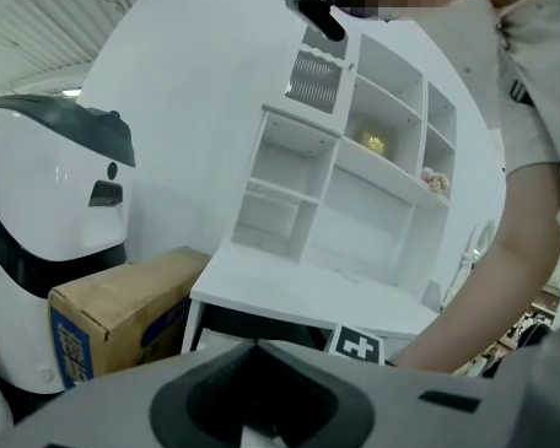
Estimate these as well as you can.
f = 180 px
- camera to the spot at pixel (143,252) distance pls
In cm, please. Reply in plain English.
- Along the camera's viewing axis, the spot at pixel (143,252) is 75.6 cm out.
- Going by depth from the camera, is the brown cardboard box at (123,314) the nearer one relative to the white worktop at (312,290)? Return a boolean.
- True
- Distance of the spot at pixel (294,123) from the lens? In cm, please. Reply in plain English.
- Relative to the camera, the spot at pixel (294,123) sits at a depth of 62.3 cm.
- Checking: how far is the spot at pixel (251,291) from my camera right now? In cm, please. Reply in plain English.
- In camera coordinates, the spot at pixel (251,291) has a depth of 33.9 cm.
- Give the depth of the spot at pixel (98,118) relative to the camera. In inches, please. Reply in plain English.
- In this image, the depth of the spot at pixel (98,118) is roughly 12.5 in.
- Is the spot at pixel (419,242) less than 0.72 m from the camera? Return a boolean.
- False
